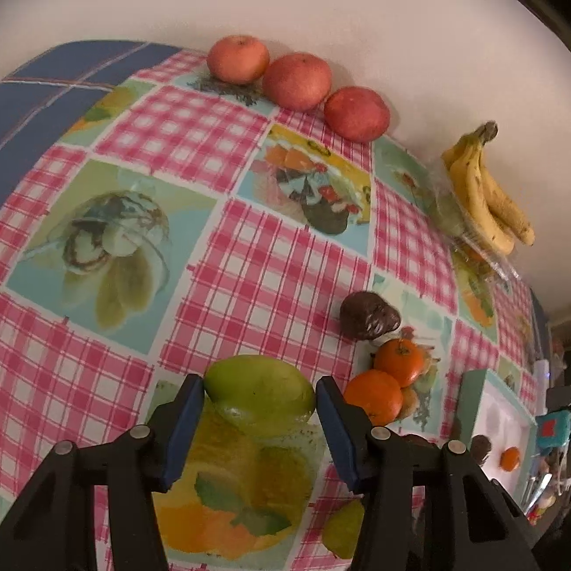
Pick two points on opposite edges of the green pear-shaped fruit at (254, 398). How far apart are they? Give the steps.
True size: about 3.5 cm
Opposite edges: (233, 424), (285, 362)
Size in pixels = sqrt((285 - 233)^2 + (424 - 362)^2) = 81 px
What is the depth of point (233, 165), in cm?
19.1
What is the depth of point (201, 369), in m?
0.15
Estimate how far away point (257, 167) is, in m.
0.20
